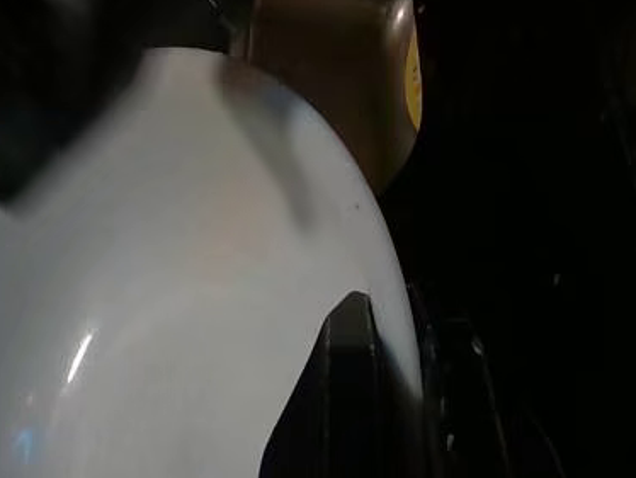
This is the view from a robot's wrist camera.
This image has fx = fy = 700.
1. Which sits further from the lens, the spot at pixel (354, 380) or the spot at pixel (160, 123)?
The spot at pixel (160, 123).
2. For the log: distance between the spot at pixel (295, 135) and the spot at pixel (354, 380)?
4.4 cm.
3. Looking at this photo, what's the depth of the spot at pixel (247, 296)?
14.0 cm.
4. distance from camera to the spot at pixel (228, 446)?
13.8 cm.
